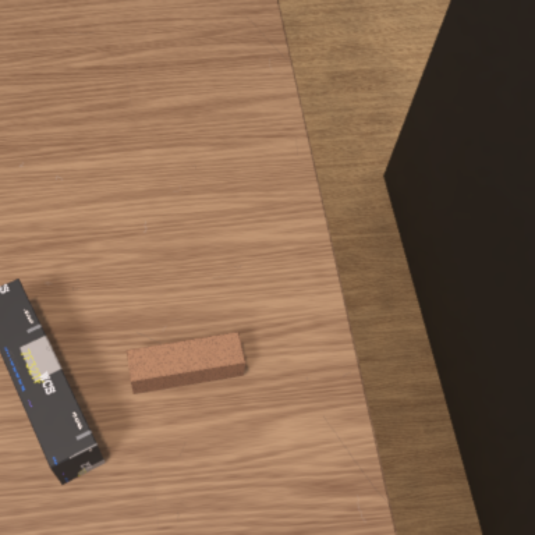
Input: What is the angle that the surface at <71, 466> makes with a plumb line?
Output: 0°
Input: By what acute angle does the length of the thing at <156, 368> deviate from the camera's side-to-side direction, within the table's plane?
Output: 13°
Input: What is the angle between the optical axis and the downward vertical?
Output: 29°
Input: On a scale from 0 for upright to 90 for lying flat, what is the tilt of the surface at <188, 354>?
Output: 90°
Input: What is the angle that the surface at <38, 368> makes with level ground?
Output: 0°
